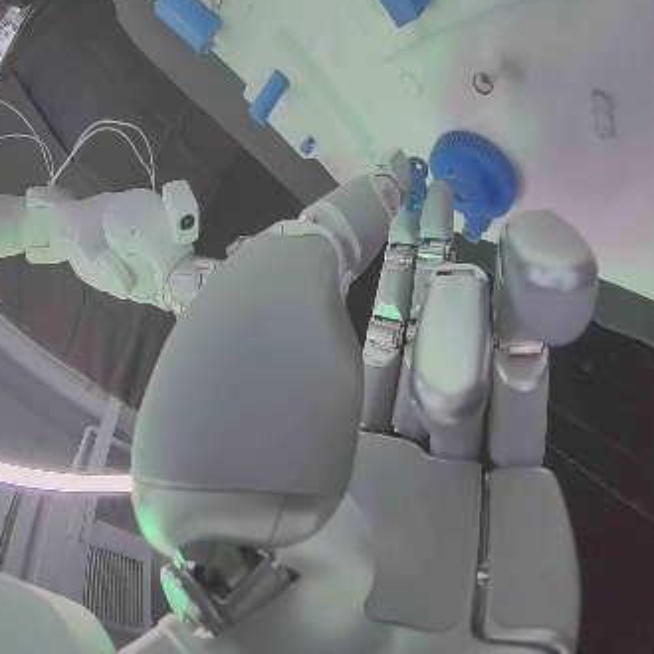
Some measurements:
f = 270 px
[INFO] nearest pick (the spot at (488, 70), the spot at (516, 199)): the spot at (488, 70)
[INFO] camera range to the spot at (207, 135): 1039 millimeters
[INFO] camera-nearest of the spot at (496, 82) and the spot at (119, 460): the spot at (496, 82)
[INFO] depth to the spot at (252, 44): 181 millimeters
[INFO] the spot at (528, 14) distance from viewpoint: 51 millimeters
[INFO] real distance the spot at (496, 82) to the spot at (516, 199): 70 millimeters
